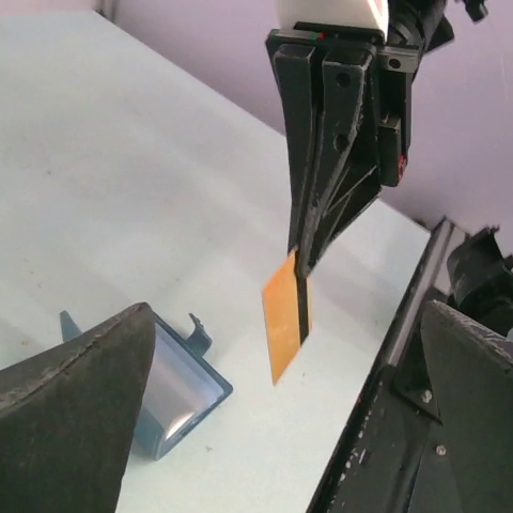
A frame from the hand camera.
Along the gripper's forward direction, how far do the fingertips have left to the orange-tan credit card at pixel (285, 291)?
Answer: Roughly 7.2 centimeters.
